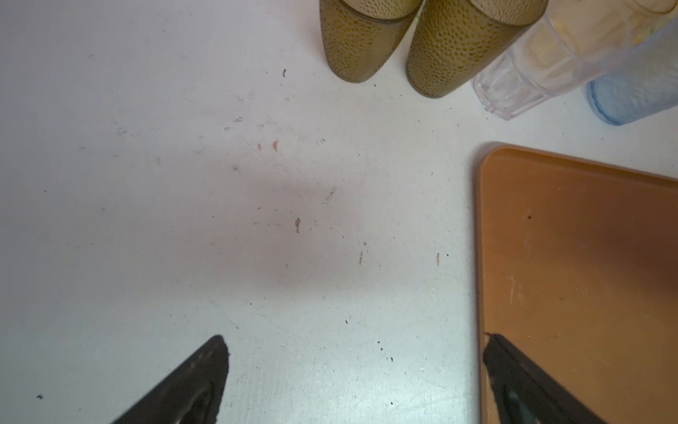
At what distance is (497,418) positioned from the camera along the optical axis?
0.674 feet

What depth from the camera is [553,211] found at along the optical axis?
24.9 centimetres

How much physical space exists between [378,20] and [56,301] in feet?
0.864

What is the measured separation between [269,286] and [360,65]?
0.175 metres

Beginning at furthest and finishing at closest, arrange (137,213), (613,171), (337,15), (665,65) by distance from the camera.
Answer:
(613,171) → (665,65) → (137,213) → (337,15)

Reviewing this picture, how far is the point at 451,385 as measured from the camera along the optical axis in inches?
8.17

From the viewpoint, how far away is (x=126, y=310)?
0.186 metres

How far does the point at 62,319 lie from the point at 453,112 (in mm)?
334

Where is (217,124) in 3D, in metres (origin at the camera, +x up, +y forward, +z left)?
(0.066, 0.215, 0.096)

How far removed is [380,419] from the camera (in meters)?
0.196

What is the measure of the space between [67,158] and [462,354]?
32.3 cm

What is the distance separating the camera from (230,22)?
0.761 ft

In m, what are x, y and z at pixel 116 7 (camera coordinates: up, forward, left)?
(0.153, 0.219, 0.178)

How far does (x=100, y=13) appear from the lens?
0.708 ft

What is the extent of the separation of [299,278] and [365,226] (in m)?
0.064

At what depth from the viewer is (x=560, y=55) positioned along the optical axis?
7.08 inches

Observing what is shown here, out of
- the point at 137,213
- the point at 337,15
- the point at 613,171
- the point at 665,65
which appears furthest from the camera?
the point at 613,171

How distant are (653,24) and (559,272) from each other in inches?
8.66

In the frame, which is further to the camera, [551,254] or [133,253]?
[551,254]

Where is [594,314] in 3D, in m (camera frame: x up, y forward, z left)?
(-0.090, 0.237, -0.240)

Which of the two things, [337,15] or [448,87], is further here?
[448,87]

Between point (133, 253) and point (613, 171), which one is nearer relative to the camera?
point (133, 253)

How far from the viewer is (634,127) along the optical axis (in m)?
0.293
